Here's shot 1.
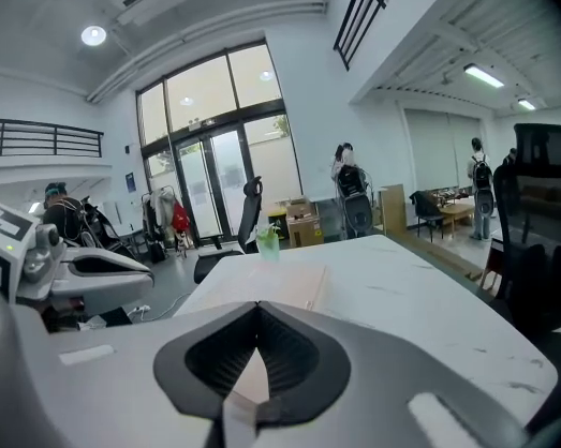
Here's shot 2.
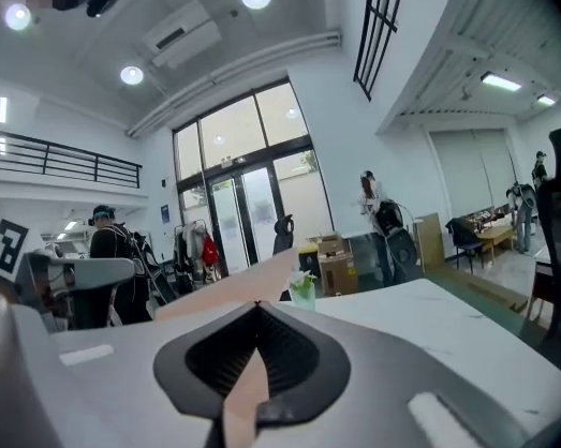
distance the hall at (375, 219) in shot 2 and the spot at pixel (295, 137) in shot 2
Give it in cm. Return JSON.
{"result_cm": 226}

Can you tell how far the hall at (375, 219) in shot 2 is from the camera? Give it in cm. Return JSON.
{"result_cm": 180}

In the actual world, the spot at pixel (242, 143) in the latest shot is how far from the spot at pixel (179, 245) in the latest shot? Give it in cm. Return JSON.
{"result_cm": 268}

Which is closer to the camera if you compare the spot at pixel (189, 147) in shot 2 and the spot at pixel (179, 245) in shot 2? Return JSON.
{"result": "spot at pixel (179, 245) in shot 2"}

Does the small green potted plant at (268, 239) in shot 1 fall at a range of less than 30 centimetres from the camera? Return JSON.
{"result": false}

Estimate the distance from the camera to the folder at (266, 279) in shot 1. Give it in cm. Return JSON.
{"result_cm": 37}

